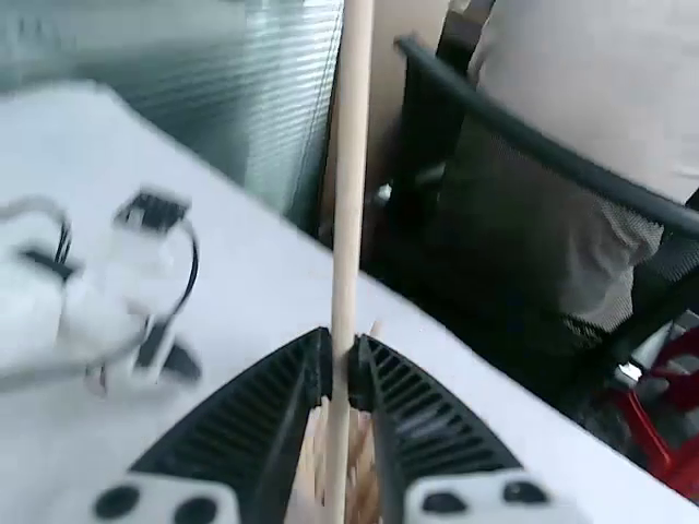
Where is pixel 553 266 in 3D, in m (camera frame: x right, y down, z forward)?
(0.269, 0.006, 0.688)

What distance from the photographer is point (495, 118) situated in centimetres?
54.3

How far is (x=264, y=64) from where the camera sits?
3.504 ft

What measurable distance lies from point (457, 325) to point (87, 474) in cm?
59.9

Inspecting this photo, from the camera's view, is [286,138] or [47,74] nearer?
[47,74]

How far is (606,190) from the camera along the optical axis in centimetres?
50.1

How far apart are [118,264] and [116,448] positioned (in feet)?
0.47

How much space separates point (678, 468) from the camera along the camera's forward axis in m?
1.24

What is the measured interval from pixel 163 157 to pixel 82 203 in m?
0.13

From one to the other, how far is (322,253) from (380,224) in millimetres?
329

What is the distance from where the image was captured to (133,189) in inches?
22.44

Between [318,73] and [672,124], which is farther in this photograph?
[318,73]

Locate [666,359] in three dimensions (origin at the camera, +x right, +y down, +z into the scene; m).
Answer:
(0.841, 0.267, 1.355)

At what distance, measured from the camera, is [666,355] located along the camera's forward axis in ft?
4.43

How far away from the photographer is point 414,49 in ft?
1.99

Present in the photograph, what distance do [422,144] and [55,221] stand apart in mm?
502

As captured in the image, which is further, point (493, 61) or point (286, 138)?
point (286, 138)

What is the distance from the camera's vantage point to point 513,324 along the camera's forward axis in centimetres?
77.7

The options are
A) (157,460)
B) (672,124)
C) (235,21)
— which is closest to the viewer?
(157,460)

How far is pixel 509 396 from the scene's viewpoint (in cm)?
49.2

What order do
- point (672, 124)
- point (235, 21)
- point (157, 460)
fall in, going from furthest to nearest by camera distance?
1. point (235, 21)
2. point (672, 124)
3. point (157, 460)

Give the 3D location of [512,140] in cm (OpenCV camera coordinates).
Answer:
(16.6, -13.3, 53.8)

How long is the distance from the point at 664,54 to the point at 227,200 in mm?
586
